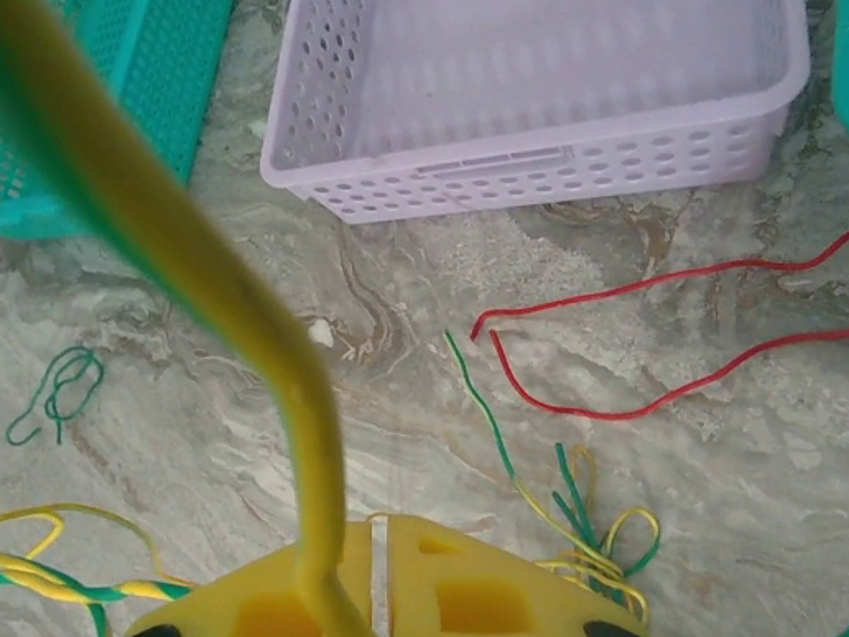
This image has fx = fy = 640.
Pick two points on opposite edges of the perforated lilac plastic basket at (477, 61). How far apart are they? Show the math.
Real size ≈ 25.9 cm
Edges: (278, 68), (808, 68)
Size in the image = 808 - 278 = 530 px
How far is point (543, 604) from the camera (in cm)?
6.7
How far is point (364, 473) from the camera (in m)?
0.36
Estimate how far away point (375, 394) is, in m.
0.37
